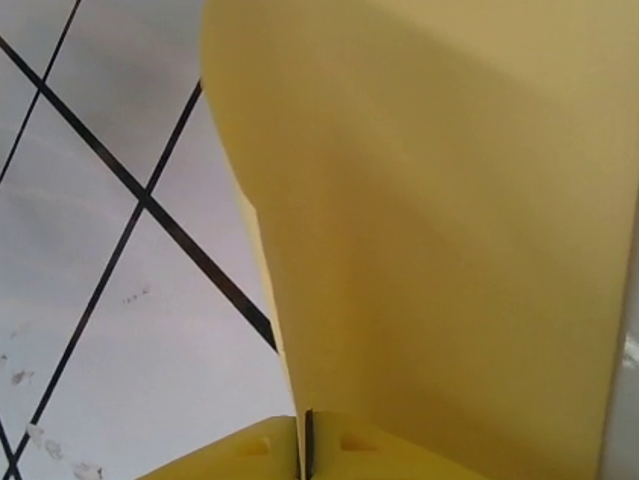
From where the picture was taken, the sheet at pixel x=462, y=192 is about 106 millimeters away.
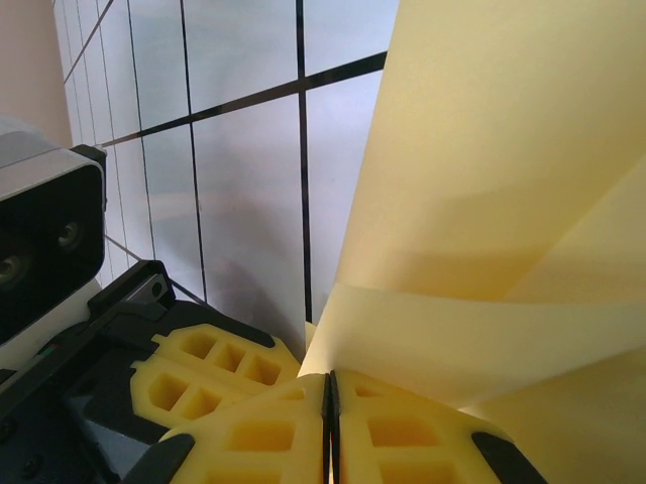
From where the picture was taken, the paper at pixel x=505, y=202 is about 68 millimeters away.
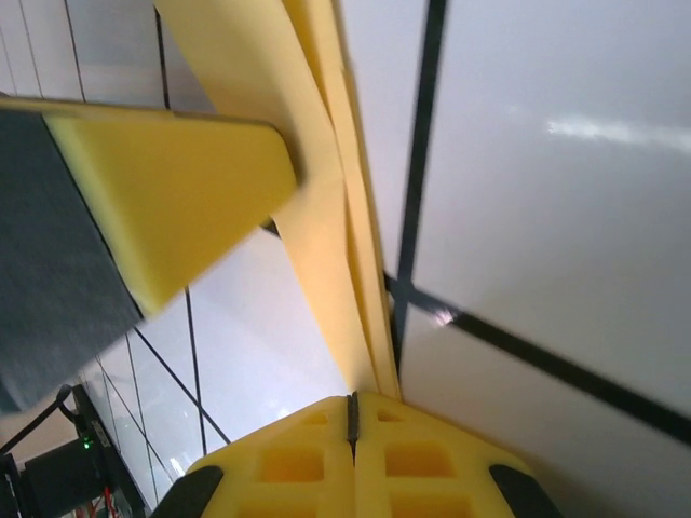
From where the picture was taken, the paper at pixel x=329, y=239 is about 86 millimeters away.
